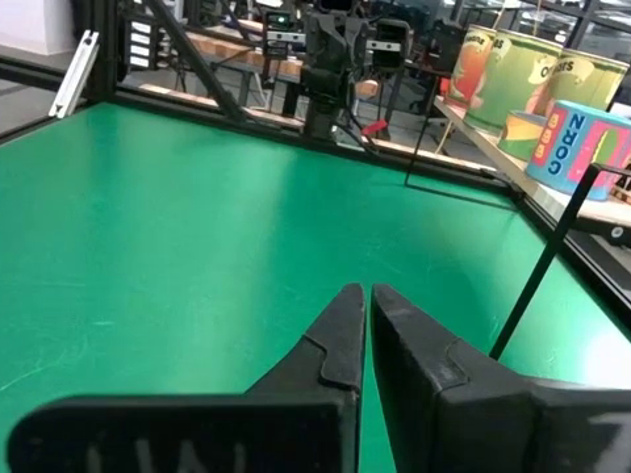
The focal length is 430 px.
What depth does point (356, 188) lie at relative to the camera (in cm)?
65.5

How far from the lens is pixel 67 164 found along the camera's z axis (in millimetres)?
508

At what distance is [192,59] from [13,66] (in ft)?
1.081

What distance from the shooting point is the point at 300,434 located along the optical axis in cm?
3.5

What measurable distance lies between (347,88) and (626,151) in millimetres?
473

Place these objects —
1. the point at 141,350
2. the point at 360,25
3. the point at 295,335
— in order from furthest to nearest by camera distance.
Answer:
the point at 360,25, the point at 295,335, the point at 141,350

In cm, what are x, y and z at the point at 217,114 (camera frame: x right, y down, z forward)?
(-17.4, -21.8, 77.5)

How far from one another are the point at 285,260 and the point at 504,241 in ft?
1.134

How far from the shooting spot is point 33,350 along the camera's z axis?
0.907ft

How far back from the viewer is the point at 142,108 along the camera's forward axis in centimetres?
75.5

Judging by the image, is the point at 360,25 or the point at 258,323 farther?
the point at 360,25

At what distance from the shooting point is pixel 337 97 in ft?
2.343

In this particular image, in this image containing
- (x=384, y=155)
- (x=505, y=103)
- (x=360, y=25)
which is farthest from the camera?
(x=384, y=155)

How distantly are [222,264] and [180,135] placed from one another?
1.176 feet

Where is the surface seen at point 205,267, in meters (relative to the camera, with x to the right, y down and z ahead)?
(-0.098, 0.028, 0.389)

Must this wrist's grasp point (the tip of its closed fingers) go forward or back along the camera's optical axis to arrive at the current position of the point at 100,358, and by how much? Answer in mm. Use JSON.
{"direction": "forward", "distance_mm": 173}

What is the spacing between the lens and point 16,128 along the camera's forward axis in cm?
56.5

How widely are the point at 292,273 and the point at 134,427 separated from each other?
37.6cm

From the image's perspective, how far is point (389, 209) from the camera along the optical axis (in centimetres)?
61.0

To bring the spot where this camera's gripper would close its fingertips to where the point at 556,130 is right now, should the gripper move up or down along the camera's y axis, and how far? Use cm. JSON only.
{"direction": "up", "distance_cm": 9.8}

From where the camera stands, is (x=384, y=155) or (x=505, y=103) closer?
(x=505, y=103)

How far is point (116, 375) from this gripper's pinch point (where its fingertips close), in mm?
227

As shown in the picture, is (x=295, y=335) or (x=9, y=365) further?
(x=295, y=335)

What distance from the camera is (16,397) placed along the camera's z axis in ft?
0.811

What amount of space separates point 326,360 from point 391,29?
0.563m

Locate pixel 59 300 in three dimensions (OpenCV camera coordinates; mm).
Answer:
(-185, 46, 317)

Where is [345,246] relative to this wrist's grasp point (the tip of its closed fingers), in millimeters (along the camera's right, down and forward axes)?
(18, -7, 374)
